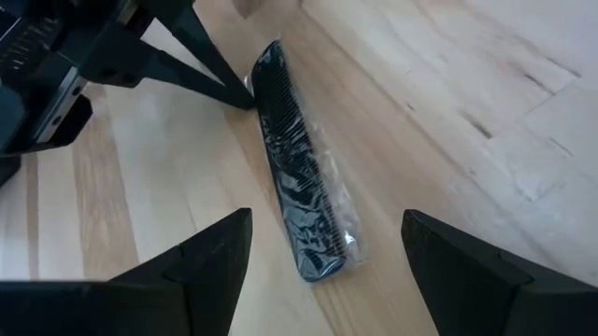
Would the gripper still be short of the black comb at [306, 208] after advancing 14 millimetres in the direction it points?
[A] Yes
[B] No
[A] Yes

